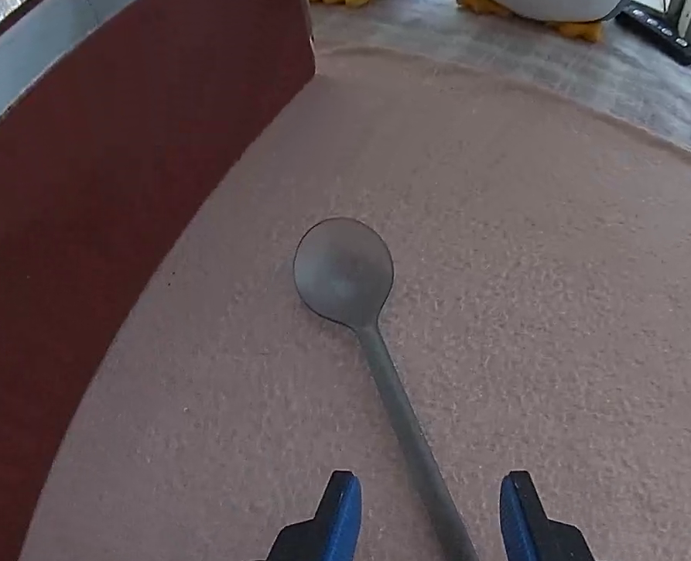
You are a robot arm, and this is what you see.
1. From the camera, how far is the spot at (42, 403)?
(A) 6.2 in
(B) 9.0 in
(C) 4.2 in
(A) 6.2 in
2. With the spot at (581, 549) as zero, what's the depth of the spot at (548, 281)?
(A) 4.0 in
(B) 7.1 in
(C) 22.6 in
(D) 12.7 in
(A) 4.0 in
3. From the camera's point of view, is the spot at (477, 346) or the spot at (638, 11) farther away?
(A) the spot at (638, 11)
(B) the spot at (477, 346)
(A) the spot at (638, 11)
